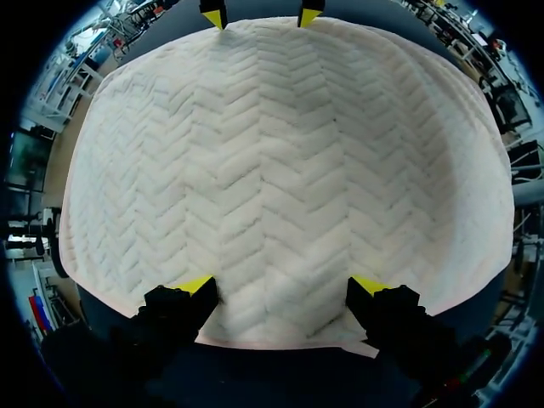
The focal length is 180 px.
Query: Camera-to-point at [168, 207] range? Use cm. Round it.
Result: 11
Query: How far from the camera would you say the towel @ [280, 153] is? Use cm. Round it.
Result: 11
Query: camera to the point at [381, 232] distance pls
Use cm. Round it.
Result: 10
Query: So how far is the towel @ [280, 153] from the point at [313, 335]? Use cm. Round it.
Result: 12
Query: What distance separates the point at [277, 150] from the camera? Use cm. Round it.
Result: 11
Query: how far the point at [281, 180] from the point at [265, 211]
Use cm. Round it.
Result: 2
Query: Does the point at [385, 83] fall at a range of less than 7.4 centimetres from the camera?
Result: No
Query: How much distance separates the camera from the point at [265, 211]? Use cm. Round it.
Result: 11
